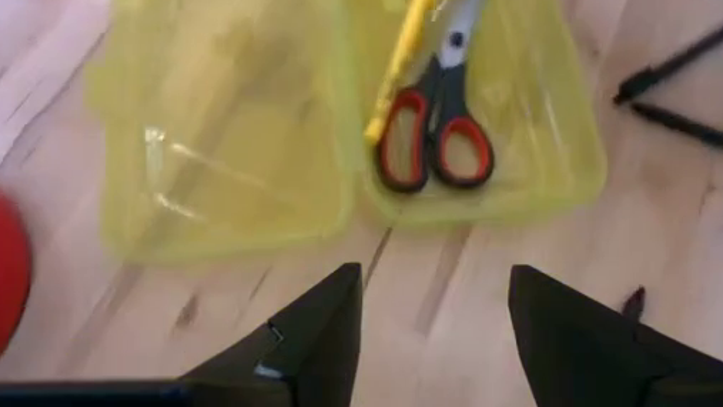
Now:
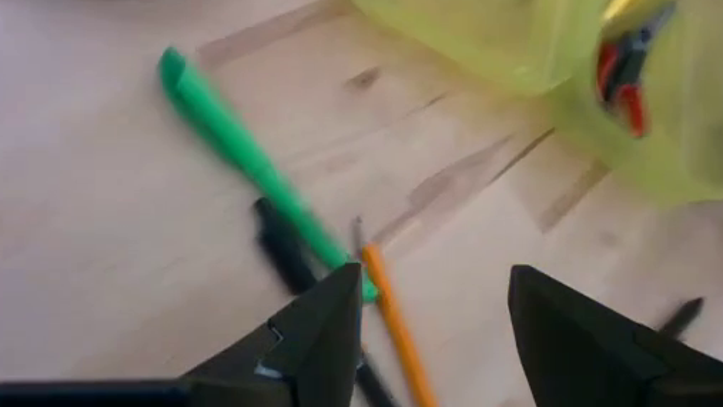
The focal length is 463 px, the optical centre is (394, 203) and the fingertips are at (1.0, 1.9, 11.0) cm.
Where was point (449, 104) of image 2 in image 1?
[275, 279]
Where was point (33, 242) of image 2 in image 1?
out of view
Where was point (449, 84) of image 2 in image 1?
[267, 261]
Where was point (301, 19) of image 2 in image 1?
[109, 304]
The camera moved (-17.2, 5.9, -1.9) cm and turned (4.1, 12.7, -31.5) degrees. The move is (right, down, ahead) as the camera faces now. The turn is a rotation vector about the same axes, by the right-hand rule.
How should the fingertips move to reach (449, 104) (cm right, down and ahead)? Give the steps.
Same point in image 1: (275, 279)
Lens distortion: small
With the camera's turn undone = (275, 279) rotated by (-4.1, -12.7, 31.5) degrees = (125, 210)
Shift in x = 125 - 449 = -324 px
Pixels from centre = 125 - 394 = -269 px
Depth = (focal length * move right - pixels from centre * move ahead) / shift = (463 * (-17.2) - (-269) * (-1.9)) / (-324) = (-7963.6 - 511.1) / (-324) = -8474.7 / (-324) = 26.2 cm
Right of the camera = (x - centre x) * depth / focal length = (449 - 394) * 26.2 / 463 = 3.1 cm
Down from the camera = (y - centre y) * depth / focal length = (104 - 203) * 26.2 / 463 = -5.6 cm
Offset = (right, down, depth) - fingertips = (3.1, -5.6, 26.2) - (1.0, 1.9, 11.0) = (2.1, -7.5, 15.2) cm
Is that point where the fingertips would close? no
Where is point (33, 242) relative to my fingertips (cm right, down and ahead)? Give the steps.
Same point in image 1: out of view, so can't triangulate
Depth by eye ≈ 16.3 cm
Right of the camera ≈ -12.9 cm
Down from the camera ≈ 1.4 cm
Offset = (right, down, depth) - fingertips = (-12.9, 1.4, 16.3) - (1.0, 1.9, 11.0) = (-13.9, -0.5, 5.3) cm
Is that point where the fingertips would close? no
